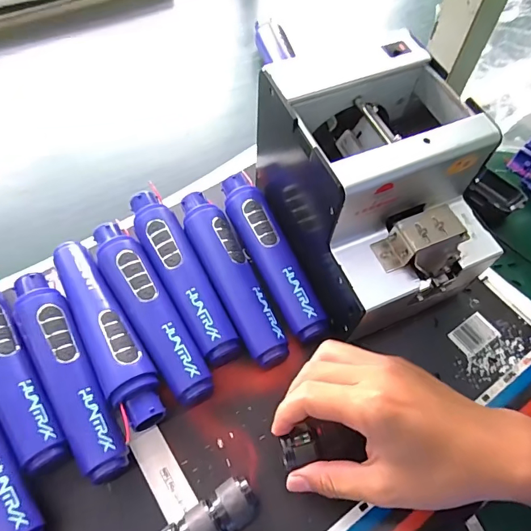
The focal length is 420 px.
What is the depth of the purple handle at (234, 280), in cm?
36.6
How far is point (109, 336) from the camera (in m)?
0.322
